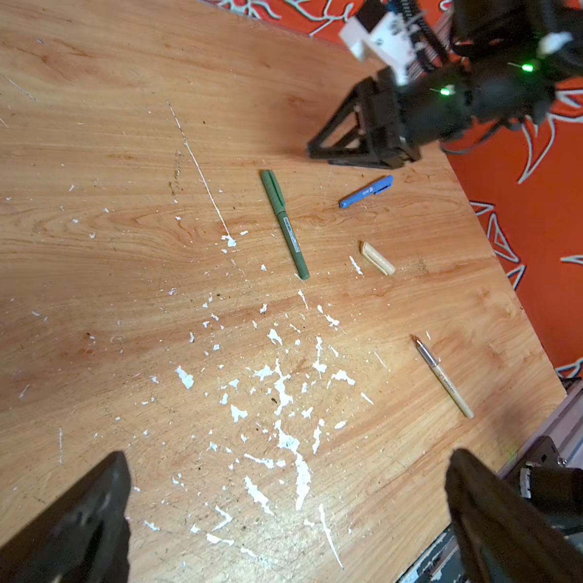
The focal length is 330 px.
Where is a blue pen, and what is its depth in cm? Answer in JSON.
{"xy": [385, 183], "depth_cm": 52.3}
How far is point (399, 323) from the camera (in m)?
0.44
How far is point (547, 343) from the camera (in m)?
0.67
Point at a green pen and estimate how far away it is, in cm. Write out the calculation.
Position in the image: (268, 179)
Opposite edges: (265, 170), (307, 279)
Span in the image = √((307 - 265)² + (279 - 170)²) = 117 px
Real span ≈ 13.8 cm
Distance = focal length × real span / span in the image = 330 × 13.8 / 117 = 38.9 cm
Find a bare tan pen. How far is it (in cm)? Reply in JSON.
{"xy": [421, 347], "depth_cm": 43.4}
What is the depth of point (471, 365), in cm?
48.0
